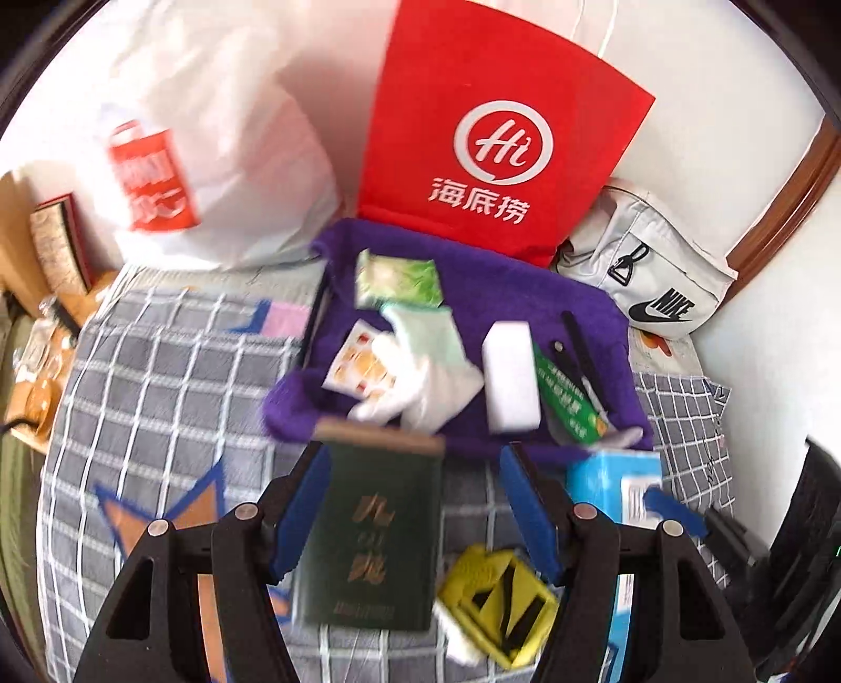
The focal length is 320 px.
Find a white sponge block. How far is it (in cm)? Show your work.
Position in the image: (510, 376)
Endpoints: (505, 322), (516, 432)
Size in pixels = √((516 - 505)² + (432 - 322)²) = 111 px
Actual size ≈ 8.3 cm
Distance from the camera = focal length × actual size / size in pixels = 320 × 8.3 / 111 = 23.9 cm
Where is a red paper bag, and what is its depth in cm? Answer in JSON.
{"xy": [500, 147], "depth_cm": 22.1}
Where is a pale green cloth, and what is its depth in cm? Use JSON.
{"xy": [431, 337], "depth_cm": 25.4}
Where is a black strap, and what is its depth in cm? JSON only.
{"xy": [581, 350], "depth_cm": 33.7}
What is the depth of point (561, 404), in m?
0.266
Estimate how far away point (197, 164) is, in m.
0.143
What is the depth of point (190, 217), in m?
0.180
